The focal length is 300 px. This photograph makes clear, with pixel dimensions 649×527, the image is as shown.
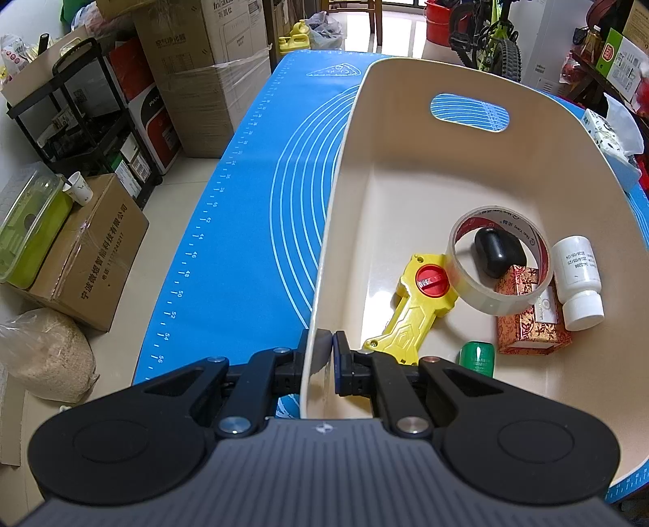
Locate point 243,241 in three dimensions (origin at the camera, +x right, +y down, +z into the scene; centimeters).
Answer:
(-7.3, -2.1, 26.4)

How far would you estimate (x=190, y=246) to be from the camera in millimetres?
264

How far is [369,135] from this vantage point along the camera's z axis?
24.2cm

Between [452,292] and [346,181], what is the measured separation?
110 mm

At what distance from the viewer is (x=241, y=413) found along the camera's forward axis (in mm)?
62

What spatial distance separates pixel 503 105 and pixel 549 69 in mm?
1390

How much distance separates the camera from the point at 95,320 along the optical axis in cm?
63.7

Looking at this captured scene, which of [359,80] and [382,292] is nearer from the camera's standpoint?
[382,292]

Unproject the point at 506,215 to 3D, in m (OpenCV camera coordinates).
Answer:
(0.140, -0.039, 0.205)

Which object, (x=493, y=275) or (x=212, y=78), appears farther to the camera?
(x=212, y=78)

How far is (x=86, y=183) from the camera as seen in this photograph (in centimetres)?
61.5

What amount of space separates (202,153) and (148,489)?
3.809ft

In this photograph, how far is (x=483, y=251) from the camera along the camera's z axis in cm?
22.9

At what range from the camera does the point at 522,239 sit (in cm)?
20.7

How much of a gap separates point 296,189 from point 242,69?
776 mm

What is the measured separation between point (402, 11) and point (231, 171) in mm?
3007

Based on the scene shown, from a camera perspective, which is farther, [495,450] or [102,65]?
[102,65]

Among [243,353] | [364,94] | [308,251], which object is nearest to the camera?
[364,94]

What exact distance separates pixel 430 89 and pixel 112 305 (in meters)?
0.897

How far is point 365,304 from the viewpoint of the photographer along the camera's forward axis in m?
0.227

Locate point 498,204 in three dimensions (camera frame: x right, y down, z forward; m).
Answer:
(0.181, -0.064, 0.278)

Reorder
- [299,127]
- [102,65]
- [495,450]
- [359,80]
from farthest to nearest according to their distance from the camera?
[102,65] → [359,80] → [299,127] → [495,450]

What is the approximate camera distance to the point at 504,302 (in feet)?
0.530
